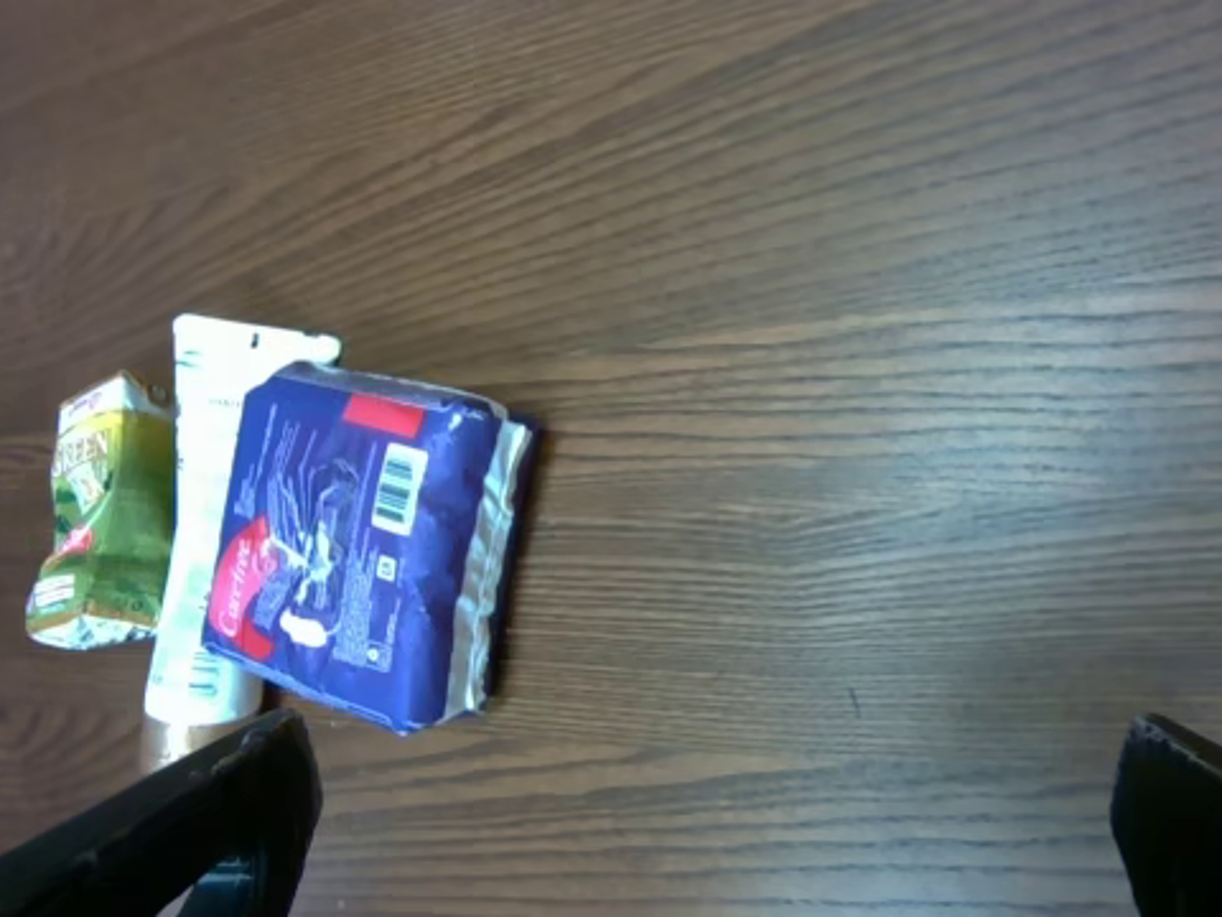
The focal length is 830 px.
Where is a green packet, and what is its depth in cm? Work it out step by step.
Location: (98, 589)
Opposite edges: (86, 649), (132, 378)
Size in pixels = sqrt((132 - 86)^2 + (649 - 378)^2) = 275 px
True size: about 13.4 cm
Depth = focal length * true size / size in pixels = 830 * 13.4 / 275 = 40.4 cm
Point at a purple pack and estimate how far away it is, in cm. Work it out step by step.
Location: (380, 467)
Opposite edges: (335, 706), (398, 381)
Size in pixels = sqrt((398 - 335)^2 + (706 - 381)^2) = 331 px
True size: about 13.0 cm
Depth = focal length * true size / size in pixels = 830 * 13.0 / 331 = 32.6 cm
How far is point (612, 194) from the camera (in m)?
0.353
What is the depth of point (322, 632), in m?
0.324
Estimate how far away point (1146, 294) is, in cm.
27.4
